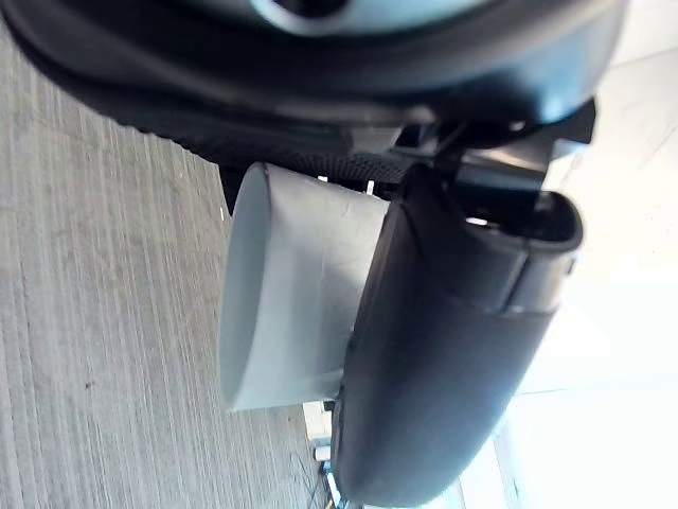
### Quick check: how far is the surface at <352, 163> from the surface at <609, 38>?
Approx. 0.068 meters

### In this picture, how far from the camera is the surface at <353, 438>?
Approx. 0.078 meters

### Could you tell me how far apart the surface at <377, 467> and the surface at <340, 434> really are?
Approx. 0.012 meters

